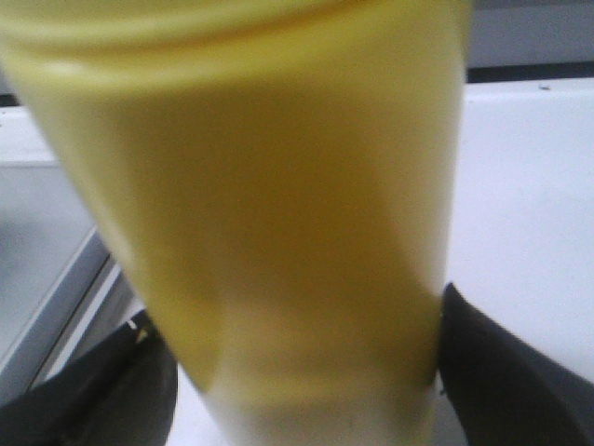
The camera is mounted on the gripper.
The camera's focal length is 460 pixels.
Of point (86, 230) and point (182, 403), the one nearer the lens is point (182, 403).
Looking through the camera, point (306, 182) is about 81 mm away.
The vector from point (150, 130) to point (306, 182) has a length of 29 mm.
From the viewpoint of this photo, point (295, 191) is 80 mm away.
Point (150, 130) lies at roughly 81 mm from the camera.
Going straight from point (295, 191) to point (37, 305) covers 138 mm.
